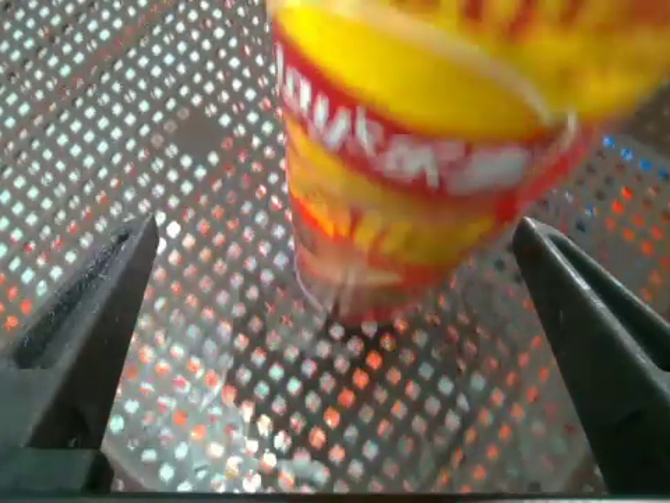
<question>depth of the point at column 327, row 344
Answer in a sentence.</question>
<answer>From where the picture was taken, the point at column 327, row 344 is about 21.1 cm away.</answer>
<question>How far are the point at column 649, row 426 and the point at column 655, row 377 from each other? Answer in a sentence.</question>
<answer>As the crow flies, the point at column 649, row 426 to the point at column 655, row 377 is 0.8 cm.</answer>
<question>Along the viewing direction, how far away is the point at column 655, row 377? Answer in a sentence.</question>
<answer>From the lens, the point at column 655, row 377 is about 8.0 cm away.</answer>
